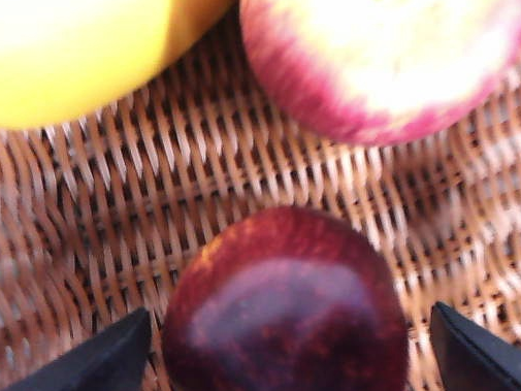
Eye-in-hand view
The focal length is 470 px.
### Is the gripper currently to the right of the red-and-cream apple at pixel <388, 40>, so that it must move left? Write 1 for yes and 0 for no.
0

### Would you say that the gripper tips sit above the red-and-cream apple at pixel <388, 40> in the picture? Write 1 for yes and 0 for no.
0

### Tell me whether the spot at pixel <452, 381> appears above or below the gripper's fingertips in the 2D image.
below

